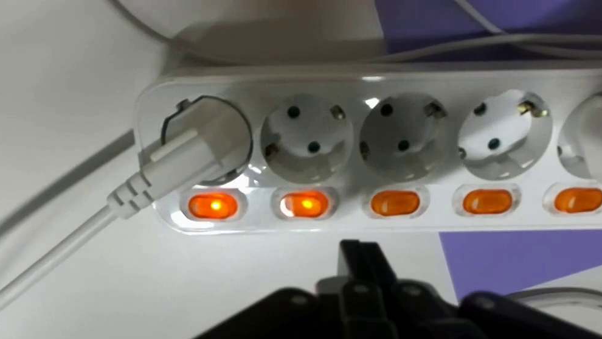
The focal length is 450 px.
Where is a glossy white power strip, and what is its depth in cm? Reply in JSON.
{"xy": [563, 81], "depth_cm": 17.9}
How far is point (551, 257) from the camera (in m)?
0.26
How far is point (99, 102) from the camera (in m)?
0.22
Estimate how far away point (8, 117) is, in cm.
22.6
